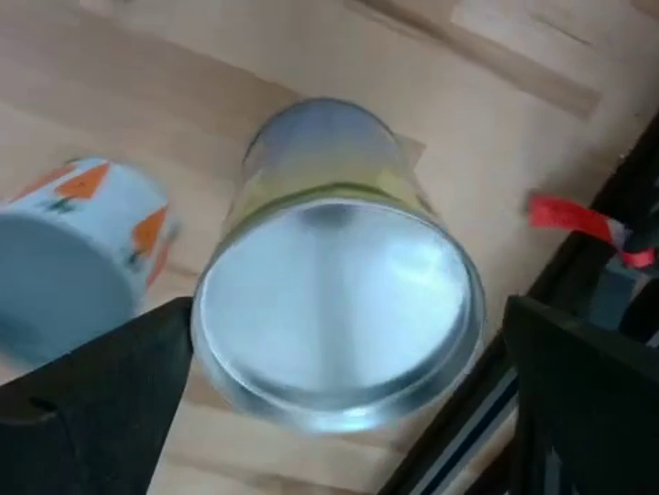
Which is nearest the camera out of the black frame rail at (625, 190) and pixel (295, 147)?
Pixel (295, 147).
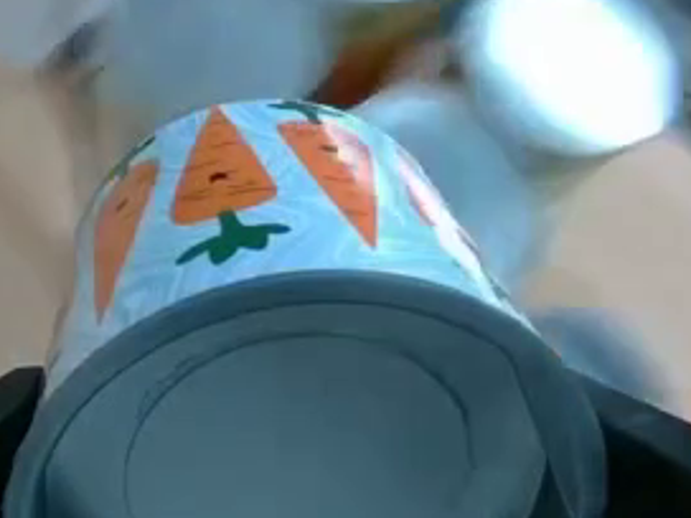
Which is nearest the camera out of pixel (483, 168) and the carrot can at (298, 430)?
The carrot can at (298, 430).
